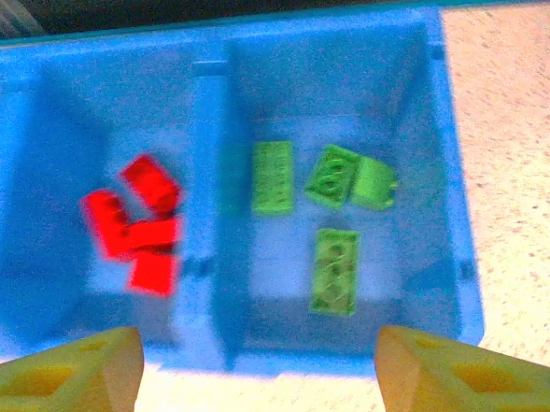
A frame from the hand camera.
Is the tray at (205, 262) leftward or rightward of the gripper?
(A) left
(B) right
(A) left
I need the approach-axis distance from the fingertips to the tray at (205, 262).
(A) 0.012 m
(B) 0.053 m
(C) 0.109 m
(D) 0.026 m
(C) 0.109 m
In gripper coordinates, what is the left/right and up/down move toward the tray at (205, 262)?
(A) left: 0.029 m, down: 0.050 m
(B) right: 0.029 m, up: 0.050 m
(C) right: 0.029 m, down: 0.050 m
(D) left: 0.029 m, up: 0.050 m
(A) left: 0.029 m, down: 0.050 m
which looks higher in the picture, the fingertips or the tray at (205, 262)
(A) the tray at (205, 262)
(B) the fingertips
(A) the tray at (205, 262)
